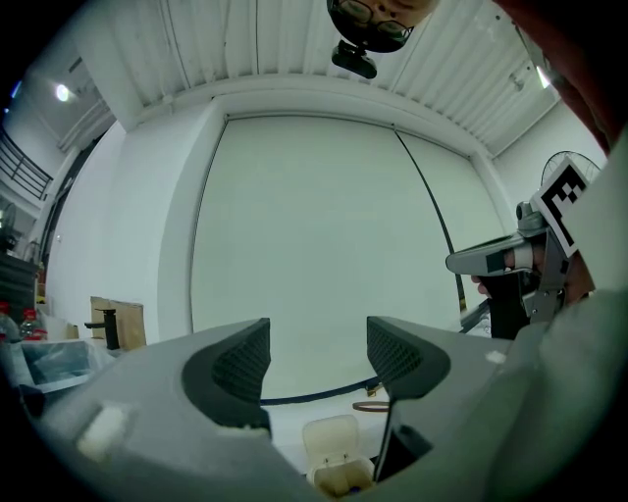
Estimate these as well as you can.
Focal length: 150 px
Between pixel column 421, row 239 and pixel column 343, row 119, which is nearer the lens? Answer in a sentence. Of pixel column 343, row 119 and pixel column 421, row 239, the one in front from the camera's view is pixel column 421, row 239.
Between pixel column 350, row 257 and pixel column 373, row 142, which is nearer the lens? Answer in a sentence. Of pixel column 373, row 142 and pixel column 350, row 257, the one in front from the camera's view is pixel column 350, row 257.
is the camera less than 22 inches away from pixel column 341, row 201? No
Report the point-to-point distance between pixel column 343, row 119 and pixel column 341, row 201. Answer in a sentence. The straight-line distance between pixel column 343, row 119 and pixel column 341, row 201 is 41.2 inches.
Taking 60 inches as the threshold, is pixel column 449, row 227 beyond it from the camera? No
